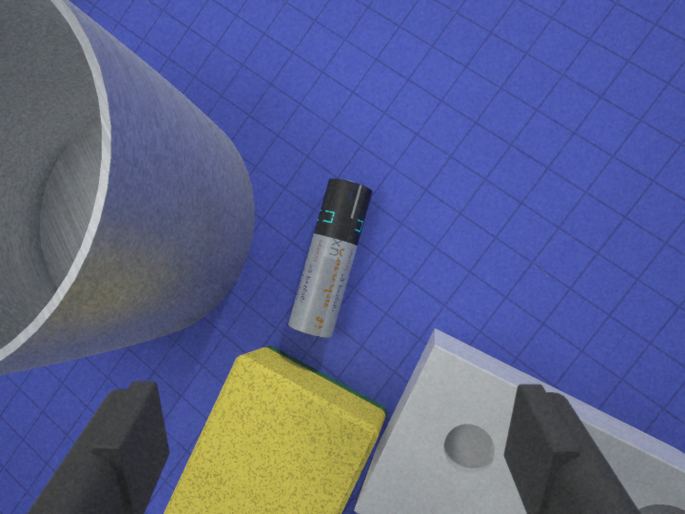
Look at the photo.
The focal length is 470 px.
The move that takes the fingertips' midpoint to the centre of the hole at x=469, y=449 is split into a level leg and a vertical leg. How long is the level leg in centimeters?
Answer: 3.9 centimeters
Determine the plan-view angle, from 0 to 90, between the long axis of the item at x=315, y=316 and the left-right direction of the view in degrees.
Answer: 74 degrees
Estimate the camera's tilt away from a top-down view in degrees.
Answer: 12 degrees
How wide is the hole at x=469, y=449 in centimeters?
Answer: 1.6 centimeters
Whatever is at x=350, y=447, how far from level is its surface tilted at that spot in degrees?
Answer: 0 degrees
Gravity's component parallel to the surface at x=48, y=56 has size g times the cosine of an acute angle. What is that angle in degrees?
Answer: 1 degree
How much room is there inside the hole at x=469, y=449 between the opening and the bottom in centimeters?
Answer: 0.7 centimeters
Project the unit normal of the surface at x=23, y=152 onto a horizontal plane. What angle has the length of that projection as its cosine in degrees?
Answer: 3 degrees
